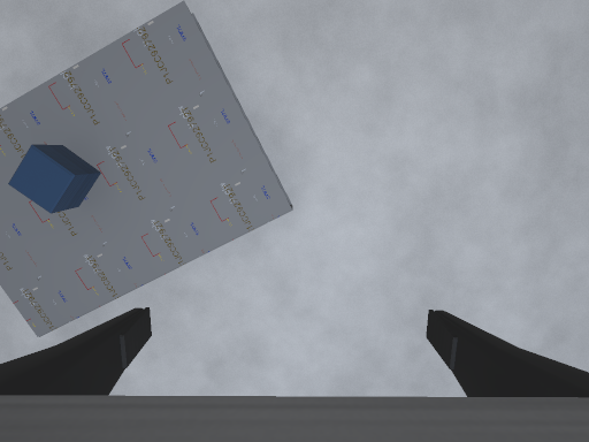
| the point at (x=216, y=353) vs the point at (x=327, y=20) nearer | the point at (x=327, y=20) |
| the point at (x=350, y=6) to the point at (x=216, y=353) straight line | 0.262 m |
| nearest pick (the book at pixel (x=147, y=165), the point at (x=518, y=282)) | the book at pixel (x=147, y=165) |
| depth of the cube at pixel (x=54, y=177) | 0.188 m |
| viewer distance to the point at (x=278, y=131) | 0.227 m |
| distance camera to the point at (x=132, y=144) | 0.211 m |
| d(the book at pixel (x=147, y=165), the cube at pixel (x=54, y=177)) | 0.050 m |
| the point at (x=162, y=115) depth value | 0.207 m |
